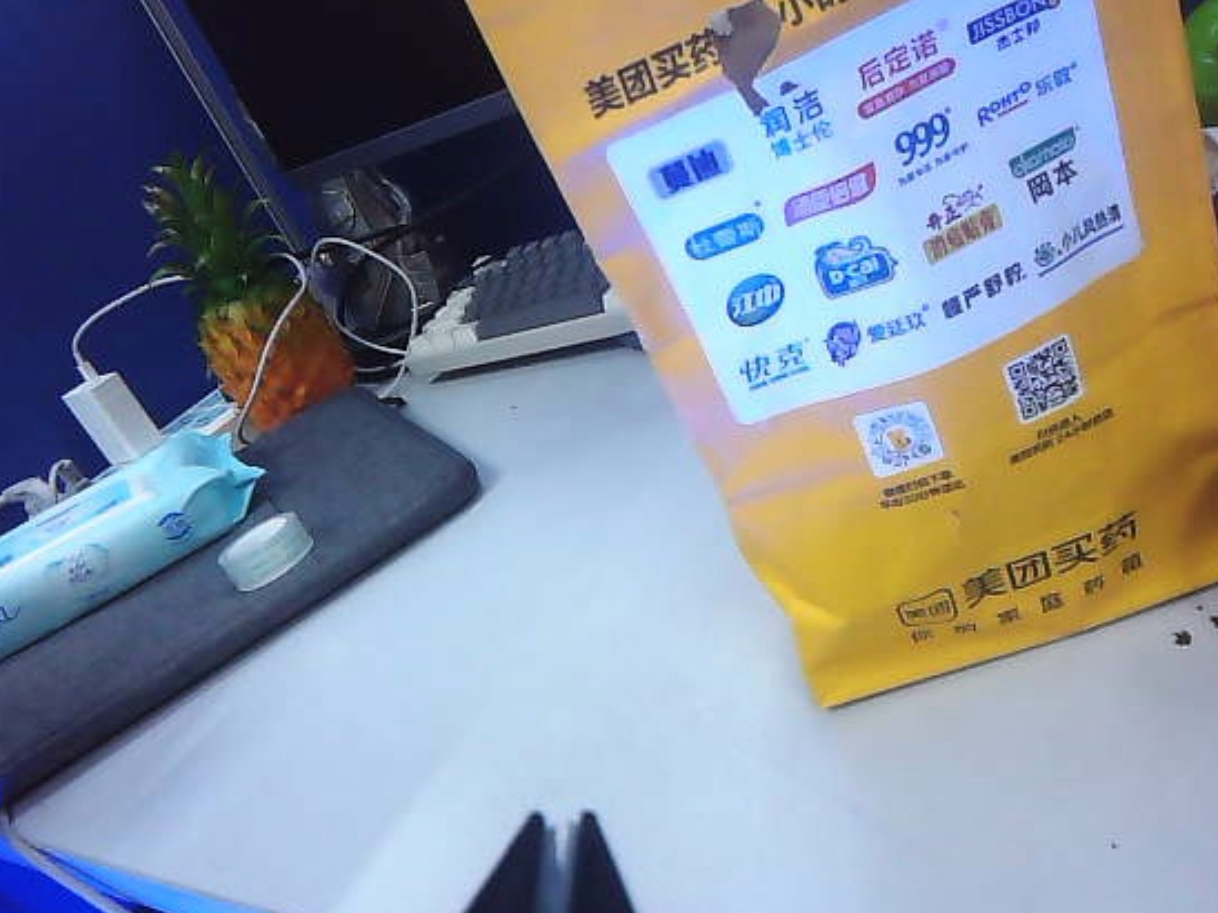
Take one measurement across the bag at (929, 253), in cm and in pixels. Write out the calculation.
Physical span ≈ 15.0 cm
Edge pixels: (629, 307), (1208, 203)
Span in the image = √((1208 − 629)² + (307 − 203)²) = 588 px
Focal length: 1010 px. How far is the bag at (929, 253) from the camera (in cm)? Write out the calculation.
Depth = focal length × physical span / span in the image = 1010 × 15.0 / 588 = 25.8 cm
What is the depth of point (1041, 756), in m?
0.286
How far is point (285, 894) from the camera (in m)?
0.365
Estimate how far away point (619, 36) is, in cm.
22.6
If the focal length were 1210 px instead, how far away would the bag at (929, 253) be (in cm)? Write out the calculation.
Depth = focal length × physical span / span in the image = 1210 × 15.0 / 588 = 30.9 cm
